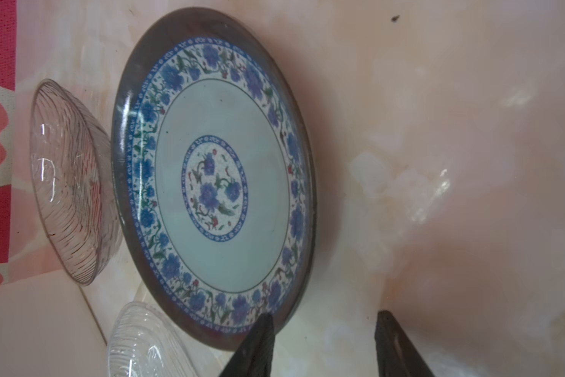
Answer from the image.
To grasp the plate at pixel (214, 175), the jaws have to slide left.
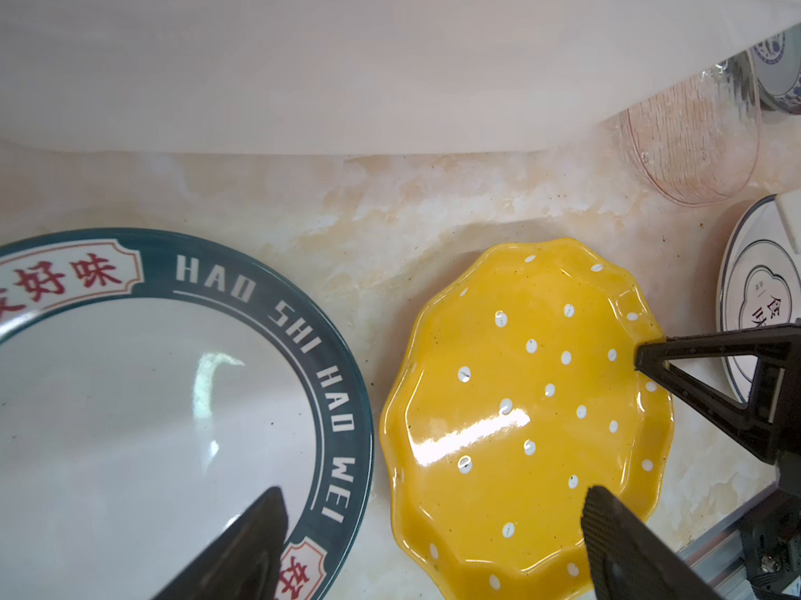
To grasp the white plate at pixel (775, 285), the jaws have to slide right.
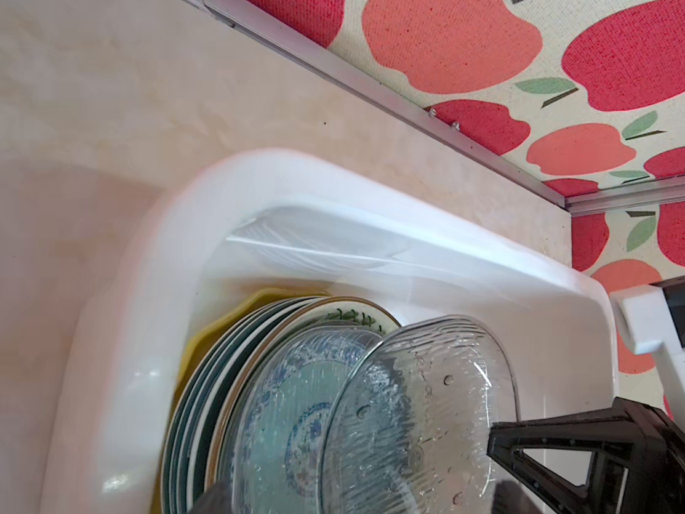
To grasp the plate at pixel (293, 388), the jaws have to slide left.
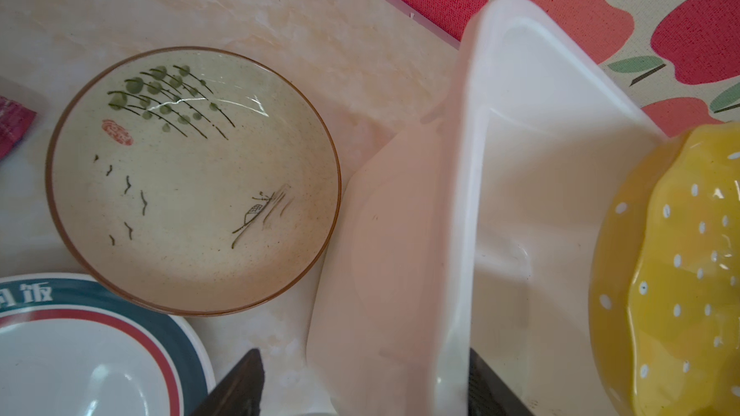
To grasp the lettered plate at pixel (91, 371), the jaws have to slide left.
